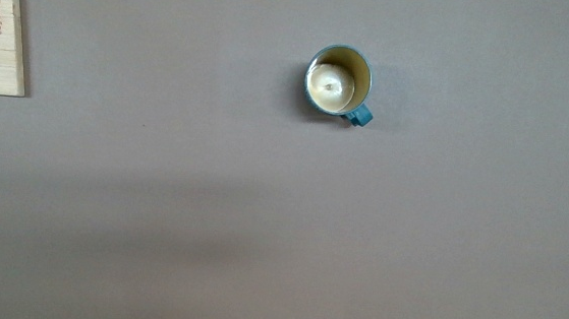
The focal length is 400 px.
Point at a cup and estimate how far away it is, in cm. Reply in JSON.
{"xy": [338, 75], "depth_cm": 56.9}
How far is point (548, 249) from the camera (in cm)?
61.0
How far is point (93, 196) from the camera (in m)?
0.629
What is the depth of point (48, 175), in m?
0.625
